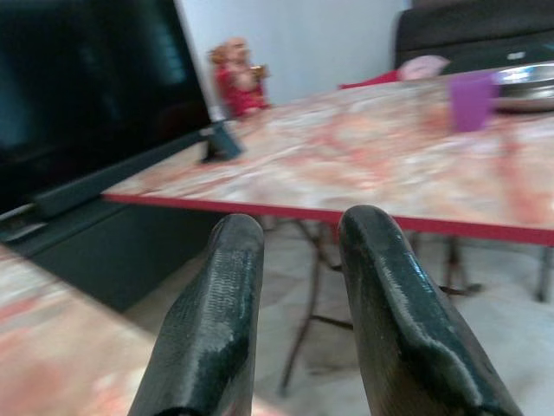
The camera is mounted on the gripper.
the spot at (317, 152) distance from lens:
0.726 m.
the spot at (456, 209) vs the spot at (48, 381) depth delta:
0.117 m.
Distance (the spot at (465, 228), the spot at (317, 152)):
0.394 m.
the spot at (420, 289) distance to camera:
0.063 m.
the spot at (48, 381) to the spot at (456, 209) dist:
0.434 m.
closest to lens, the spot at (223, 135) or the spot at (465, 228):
The spot at (465, 228).
